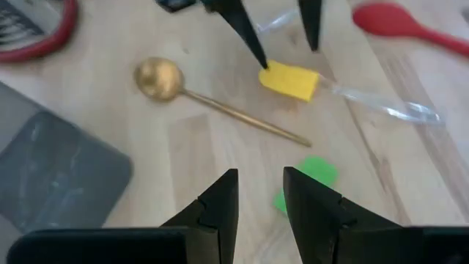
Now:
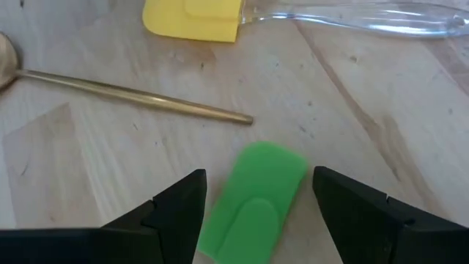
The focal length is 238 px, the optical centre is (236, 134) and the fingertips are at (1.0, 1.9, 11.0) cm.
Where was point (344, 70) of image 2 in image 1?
[366, 128]
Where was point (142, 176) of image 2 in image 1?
[246, 164]
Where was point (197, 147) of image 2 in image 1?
[278, 154]
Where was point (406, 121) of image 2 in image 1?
[394, 163]
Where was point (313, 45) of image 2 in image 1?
[352, 111]
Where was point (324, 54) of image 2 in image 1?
[357, 117]
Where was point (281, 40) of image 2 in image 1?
[334, 104]
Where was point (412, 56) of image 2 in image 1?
[405, 129]
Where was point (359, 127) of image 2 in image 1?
[368, 161]
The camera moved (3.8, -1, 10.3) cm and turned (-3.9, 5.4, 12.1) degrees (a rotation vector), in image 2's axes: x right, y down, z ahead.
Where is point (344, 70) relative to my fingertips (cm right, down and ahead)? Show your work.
Match in image 1: (366, 128)
Lens distortion: small
Without the rotation = (366, 128) rotated by (3.9, -5.4, -12.1) degrees = (334, 89)
Shift in y = 89 - 70 = 19 px
Pixels from centre = 89 - 134 = -45 px
Depth = (focal length * move down - pixels from centre * move ahead) / shift = (238 * (-1) - (-45) * 10.3) / 19 = (-238 - (-463.5)) / 19 = 225.5 / 19 = 11.9 cm
Right of the camera = (x - centre x) * depth / focal length = (344 - 236) * 11.9 / 238 = 5.4 cm
Down from the camera = (y - centre y) * depth / focal length = (70 - 134) * 11.9 / 238 = -3.2 cm
From the fingertips = (right, down, depth) - fingertips = (5.4, -3.2, 11.9) - (1.0, 1.9, 11.0) = (4.4, -5.1, 0.9) cm
Between the fingers? no
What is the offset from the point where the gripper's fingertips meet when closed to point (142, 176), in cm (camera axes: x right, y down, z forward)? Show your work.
Match in image 1: (246, 164)
Lens distortion: small
Without the rotation = (246, 164) rotated by (3.9, -5.4, -12.1) degrees = (228, 147)
Shift in x = 228 - 142 = 86 px
Pixels from centre = 228 - 236 = -8 px
Depth = (focal length * move right - pixels from centre * move ahead) / shift = (238 * 3.8 - (-8) * 10.3) / 86 = (904.4 - (-82.4)) / 86 = 986.8 / 86 = 11.5 cm
Right of the camera = (x - centre x) * depth / focal length = (142 - 236) * 11.5 / 238 = -4.5 cm
Down from the camera = (y - centre y) * depth / focal length = (176 - 134) * 11.5 / 238 = 2.0 cm
From the fingertips = (right, down, depth) - fingertips = (-4.5, 2.0, 11.5) - (1.0, 1.9, 11.0) = (-5.5, 0.1, 0.5) cm
Between the fingers? no
